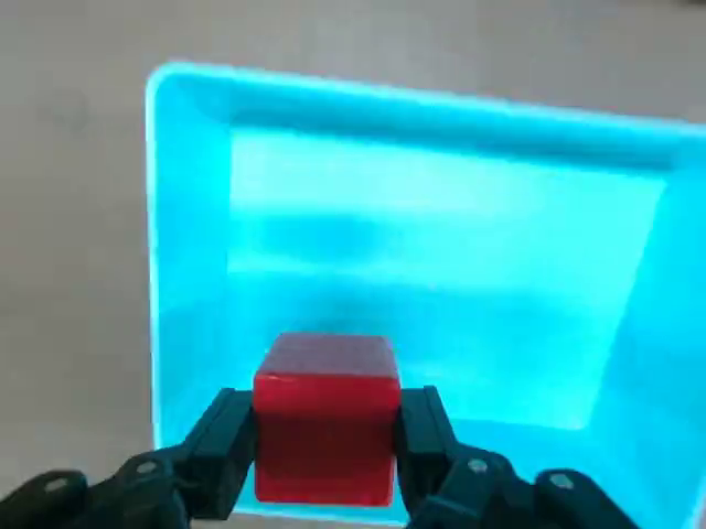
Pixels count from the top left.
Camera-to-cyan box near (188,219) range? 9.3 inches
Distance of the red block near (327,416) from the lens? 4.9 inches
the red block near (327,416), width 1.6 inches
